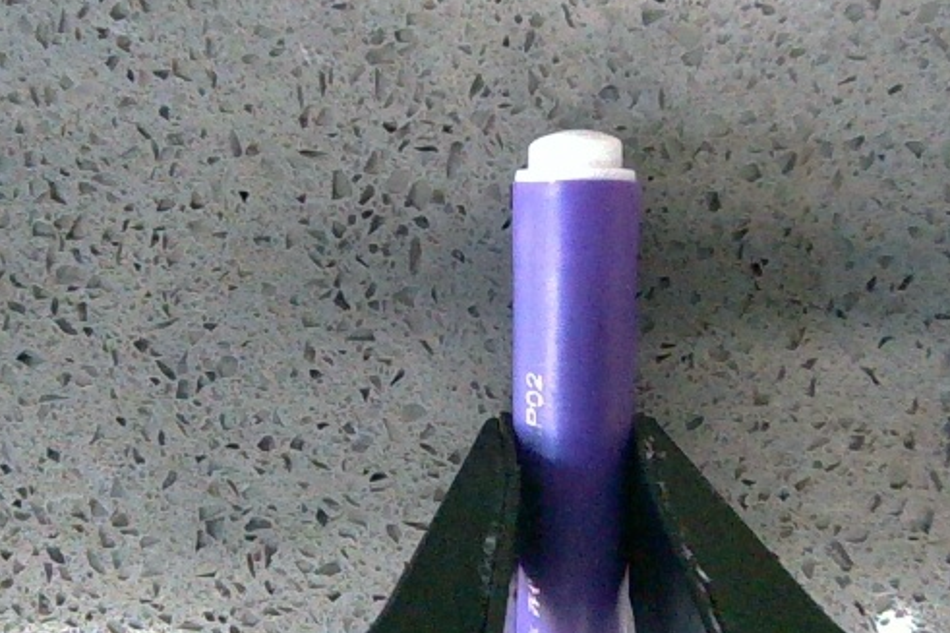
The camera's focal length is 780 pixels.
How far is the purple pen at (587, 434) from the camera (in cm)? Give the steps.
True size ≈ 1.3 cm
Opposite edges: (516, 434), (628, 435)
Apparent size = sqrt((628 - 516)^2 + (435 - 434)^2) = 112 px
Distance from the camera = focal length * true size / apparent size = 780 * 1.3 / 112 = 9.1 cm
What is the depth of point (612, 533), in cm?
9.0
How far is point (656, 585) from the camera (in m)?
0.08
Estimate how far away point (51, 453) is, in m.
0.11
